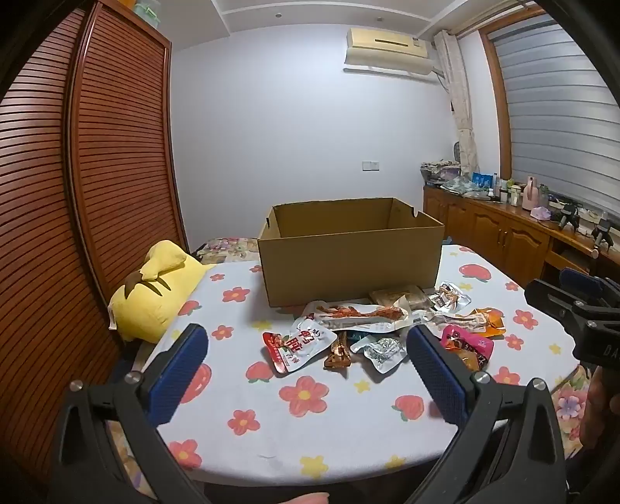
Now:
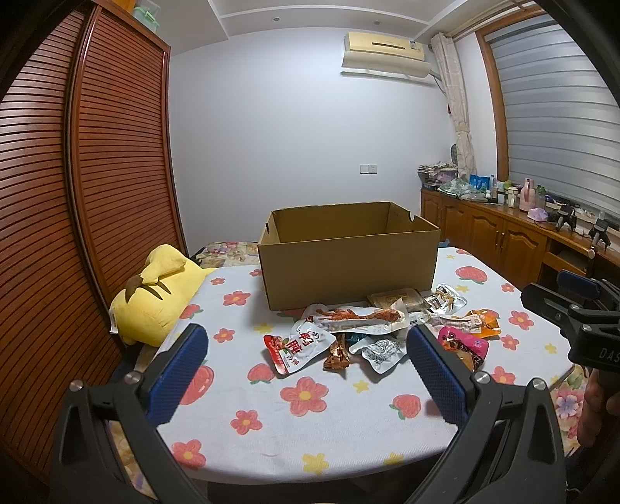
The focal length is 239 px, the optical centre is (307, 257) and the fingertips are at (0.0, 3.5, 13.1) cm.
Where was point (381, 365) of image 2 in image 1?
[384, 364]
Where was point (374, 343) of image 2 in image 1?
[376, 342]
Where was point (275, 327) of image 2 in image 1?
[275, 324]
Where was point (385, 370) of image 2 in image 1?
[388, 370]
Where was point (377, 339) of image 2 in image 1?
[380, 338]
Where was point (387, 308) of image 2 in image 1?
[390, 305]
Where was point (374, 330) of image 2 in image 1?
[376, 328]
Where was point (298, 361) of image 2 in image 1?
[298, 359]
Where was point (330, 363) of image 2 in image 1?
[331, 362]
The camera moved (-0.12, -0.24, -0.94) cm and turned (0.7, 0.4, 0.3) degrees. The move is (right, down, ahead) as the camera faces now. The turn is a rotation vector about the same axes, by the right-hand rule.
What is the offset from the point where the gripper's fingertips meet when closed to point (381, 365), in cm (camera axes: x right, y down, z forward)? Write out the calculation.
In image 1: (384, 364)
Lens distortion: too large to triangulate
Estimated depth ≈ 25.7 cm
Right of the camera ≈ 8.9 cm
Down from the camera ≈ 13.0 cm
From the fingertips = (right, down, depth) − fingertips = (8.9, 13.0, 25.7) − (0.0, 3.5, 13.1) = (8.9, 9.5, 12.6) cm
Would closing now pinch that exact spot? no
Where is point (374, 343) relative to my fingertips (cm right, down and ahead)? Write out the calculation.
In image 1: (376, 342)
Lens distortion: small
Without the rotation = (376, 342) rotated by (-0.7, -0.4, -0.3) degrees = (375, 345)
Parallax in y = 345 − 343 = 2 px, too small to triangulate
Estimated depth ≈ 28.9 cm
Right of the camera ≈ 8.7 cm
Down from the camera ≈ 11.3 cm
From the fingertips = (right, down, depth) − fingertips = (8.7, 11.3, 28.9) − (0.0, 3.5, 13.1) = (8.7, 7.8, 15.8) cm
Would closing now pinch that exact spot? no
